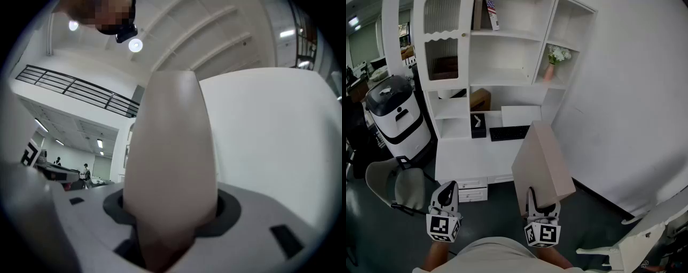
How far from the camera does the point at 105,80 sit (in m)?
2.104

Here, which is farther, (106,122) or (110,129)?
(110,129)

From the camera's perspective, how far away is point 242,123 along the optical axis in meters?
0.729

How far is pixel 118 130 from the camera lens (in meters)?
2.047

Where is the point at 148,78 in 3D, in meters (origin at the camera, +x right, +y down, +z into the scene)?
(-1.231, -3.063, 3.591)

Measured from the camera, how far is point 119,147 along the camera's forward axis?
6.167ft

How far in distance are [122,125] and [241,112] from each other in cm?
260.3

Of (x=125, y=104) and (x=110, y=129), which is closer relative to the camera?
(x=110, y=129)

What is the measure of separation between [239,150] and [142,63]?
522.4 cm

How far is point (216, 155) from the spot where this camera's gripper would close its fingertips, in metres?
0.872

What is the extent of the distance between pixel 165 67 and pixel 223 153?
202.53 inches

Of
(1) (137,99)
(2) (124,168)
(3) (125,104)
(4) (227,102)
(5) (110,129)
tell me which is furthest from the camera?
(1) (137,99)

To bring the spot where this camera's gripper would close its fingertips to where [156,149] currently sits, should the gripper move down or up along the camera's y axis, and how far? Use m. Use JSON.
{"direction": "up", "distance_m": 0.042}

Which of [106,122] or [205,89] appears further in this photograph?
[106,122]

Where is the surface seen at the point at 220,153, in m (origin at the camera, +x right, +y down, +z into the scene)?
(0.532, 0.182, 0.789)

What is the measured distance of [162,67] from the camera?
3725mm

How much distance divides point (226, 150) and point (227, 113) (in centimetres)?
48.7

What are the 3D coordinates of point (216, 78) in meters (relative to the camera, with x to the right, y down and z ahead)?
(0.881, -1.153, 1.262)

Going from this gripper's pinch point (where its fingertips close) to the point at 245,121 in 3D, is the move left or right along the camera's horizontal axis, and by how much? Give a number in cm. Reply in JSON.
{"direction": "right", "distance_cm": 83.6}

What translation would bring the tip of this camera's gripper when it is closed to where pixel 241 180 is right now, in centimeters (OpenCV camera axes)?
(68.4, 36.5, 46.5)

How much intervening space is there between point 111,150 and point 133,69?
425.4 cm

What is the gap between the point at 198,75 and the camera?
3614mm

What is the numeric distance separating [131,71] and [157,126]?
15.145 ft

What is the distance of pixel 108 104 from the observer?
2080 millimetres

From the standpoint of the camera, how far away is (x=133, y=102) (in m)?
2.777

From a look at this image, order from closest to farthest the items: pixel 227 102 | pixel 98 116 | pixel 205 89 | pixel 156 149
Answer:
pixel 156 149 < pixel 227 102 < pixel 205 89 < pixel 98 116

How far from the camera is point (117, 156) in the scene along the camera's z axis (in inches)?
69.89
